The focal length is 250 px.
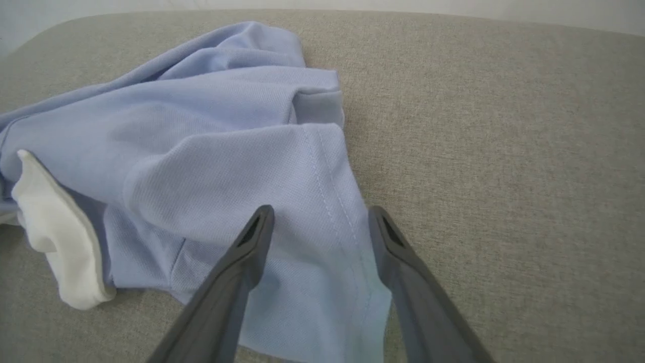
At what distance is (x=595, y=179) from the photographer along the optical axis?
169 mm

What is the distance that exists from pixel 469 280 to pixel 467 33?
282 mm

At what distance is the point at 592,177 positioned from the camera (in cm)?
17.0

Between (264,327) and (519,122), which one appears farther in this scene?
(519,122)

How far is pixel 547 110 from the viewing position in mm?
207

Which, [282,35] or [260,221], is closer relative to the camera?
[260,221]

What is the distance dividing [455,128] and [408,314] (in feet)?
0.579

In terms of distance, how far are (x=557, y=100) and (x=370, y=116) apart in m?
0.170

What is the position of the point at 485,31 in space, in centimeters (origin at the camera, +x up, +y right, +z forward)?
(17.7, 19.5, 28.7)

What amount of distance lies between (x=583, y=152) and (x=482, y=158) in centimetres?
8.2

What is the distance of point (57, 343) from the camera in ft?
0.531

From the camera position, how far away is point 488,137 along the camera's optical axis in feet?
0.631

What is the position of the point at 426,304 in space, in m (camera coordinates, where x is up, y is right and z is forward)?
(-0.033, 0.028, 0.065)

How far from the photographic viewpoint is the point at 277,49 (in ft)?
0.749

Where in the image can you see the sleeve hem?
(327, 202)

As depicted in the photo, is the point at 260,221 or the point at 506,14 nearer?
the point at 260,221

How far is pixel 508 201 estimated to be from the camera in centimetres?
16.5

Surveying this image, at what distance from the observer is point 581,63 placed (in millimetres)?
247
